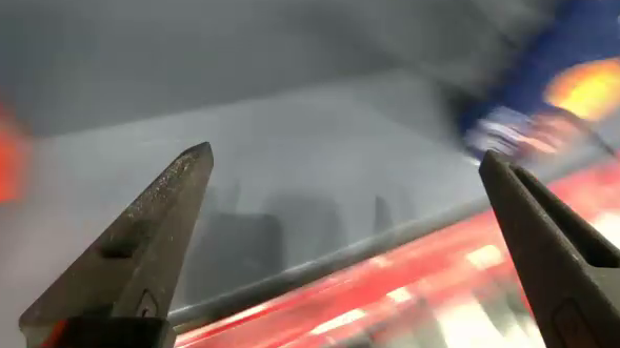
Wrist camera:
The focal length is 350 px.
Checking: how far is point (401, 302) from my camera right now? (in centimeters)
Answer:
20.1 centimeters
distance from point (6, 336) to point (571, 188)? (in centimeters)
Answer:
33.8 centimeters
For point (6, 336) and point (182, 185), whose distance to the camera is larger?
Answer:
point (6, 336)
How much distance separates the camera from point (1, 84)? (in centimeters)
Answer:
21.8 centimeters
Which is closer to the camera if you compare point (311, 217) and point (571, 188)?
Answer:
point (311, 217)
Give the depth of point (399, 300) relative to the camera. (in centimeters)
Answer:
20.1 centimeters
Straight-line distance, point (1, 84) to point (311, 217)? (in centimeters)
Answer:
21.0 centimeters
